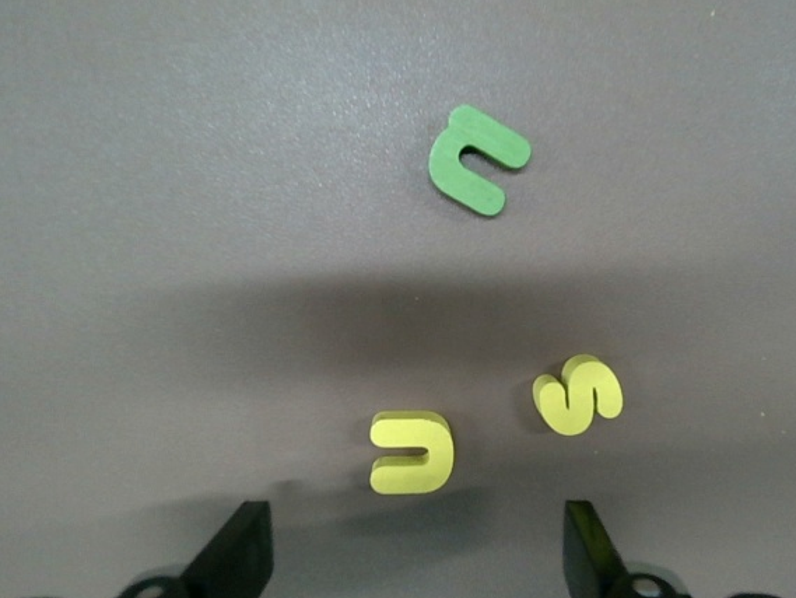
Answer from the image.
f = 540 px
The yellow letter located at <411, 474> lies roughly 15mm from the fingertips.
